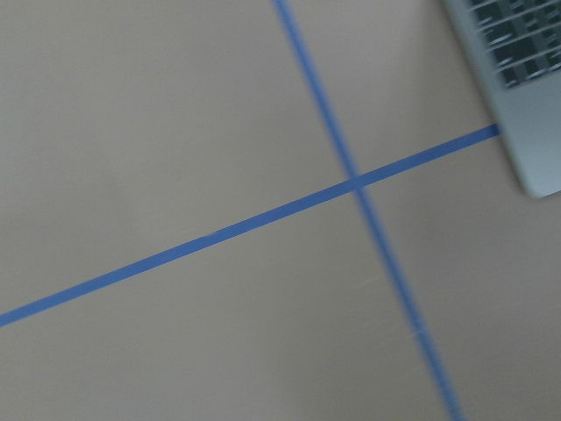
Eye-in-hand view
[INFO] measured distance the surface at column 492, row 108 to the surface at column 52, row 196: 15.2 inches
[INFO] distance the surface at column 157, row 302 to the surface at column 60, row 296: 3.4 inches
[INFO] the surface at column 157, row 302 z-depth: 13.9 inches
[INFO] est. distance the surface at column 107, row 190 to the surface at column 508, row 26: 14.5 inches
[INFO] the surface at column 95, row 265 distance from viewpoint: 14.0 inches
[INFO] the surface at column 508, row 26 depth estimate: 13.3 inches
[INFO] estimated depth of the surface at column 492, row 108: 13.5 inches
